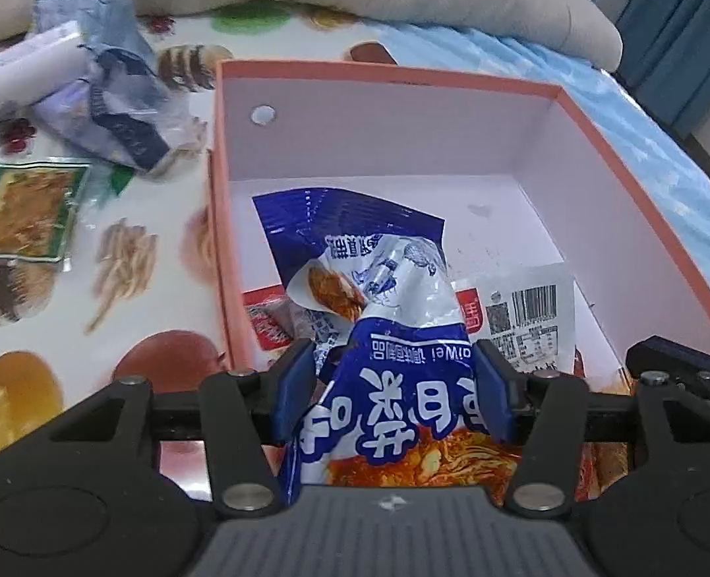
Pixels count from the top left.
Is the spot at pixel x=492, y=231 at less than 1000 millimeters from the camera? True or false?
True.
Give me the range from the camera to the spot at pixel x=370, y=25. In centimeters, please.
About 59.2 centimeters.
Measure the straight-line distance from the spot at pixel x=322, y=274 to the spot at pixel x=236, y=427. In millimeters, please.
About 69 millimeters.
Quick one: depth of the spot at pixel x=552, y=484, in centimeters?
About 6.4 centimeters.
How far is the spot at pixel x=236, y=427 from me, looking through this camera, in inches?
About 3.3 inches.
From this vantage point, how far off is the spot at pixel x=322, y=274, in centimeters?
About 14.5 centimeters.
